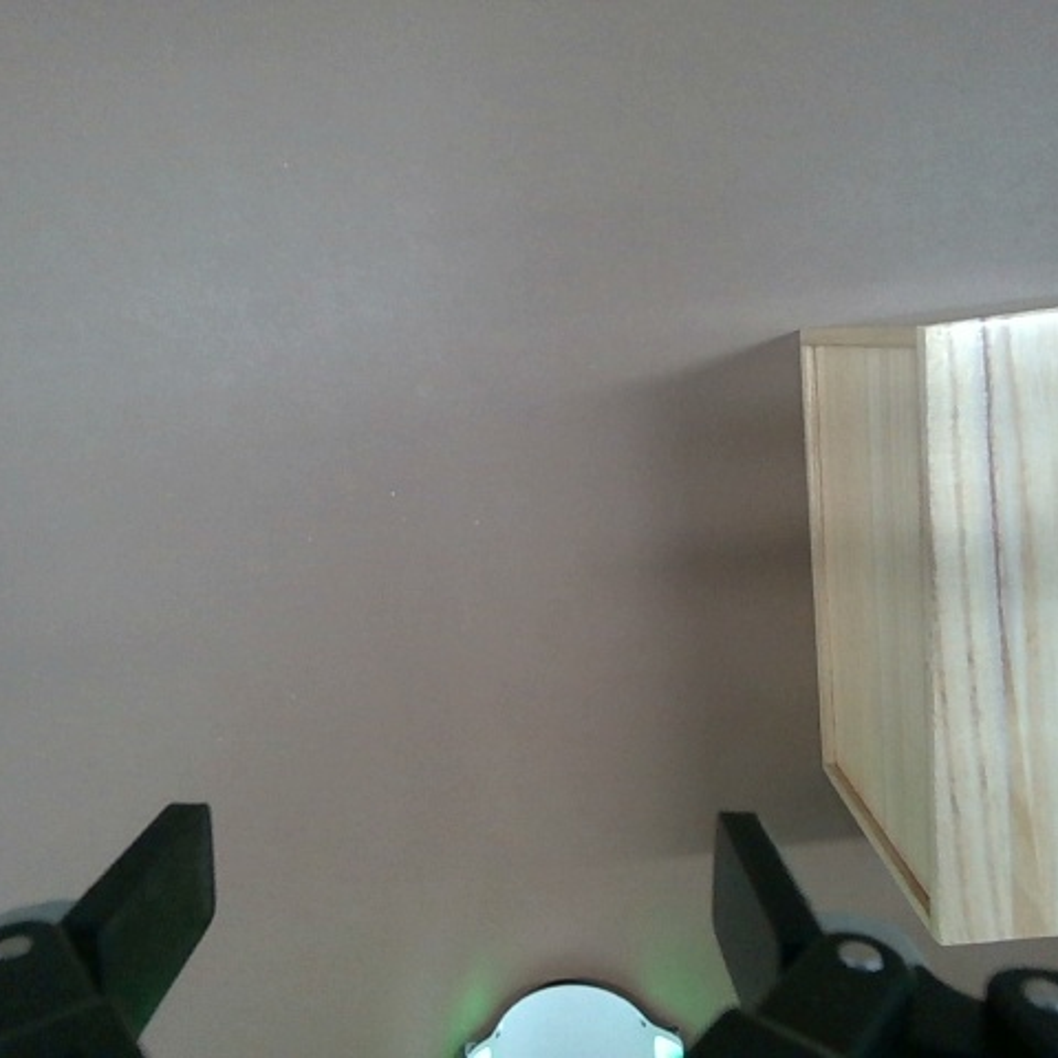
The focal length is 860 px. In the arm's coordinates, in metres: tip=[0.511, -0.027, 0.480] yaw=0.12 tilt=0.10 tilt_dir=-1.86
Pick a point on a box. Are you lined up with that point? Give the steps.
Box: at (1019, 618)
Going straight down, the gripper lands at: (530, 503)
Gap right in the picture ≈ 0.255 m
Gap up in the picture ≈ -0.033 m
Picture right, in the arm's axes = (cos(yaw), sin(yaw)) = (cos(0.12), sin(0.12)) = (0.993, 0.120)
Picture up, in the arm's axes = (-sin(yaw), cos(yaw)) = (-0.120, 0.993)
Move = gap right × picture right + gap up × picture up = 0.255 × (0.993, 0.120) + (-0.033) × (-0.120, 0.993) = (0.257, -0.002) m
New position = tip + move = (0.511, -0.027) + (0.257, -0.002) = (0.768, -0.029) m
Distance to move = √(0.257² + (-0.002)²) = 0.257 m
Lined up (within 0.02 m)? 0.257 ≥ 0.02, so no
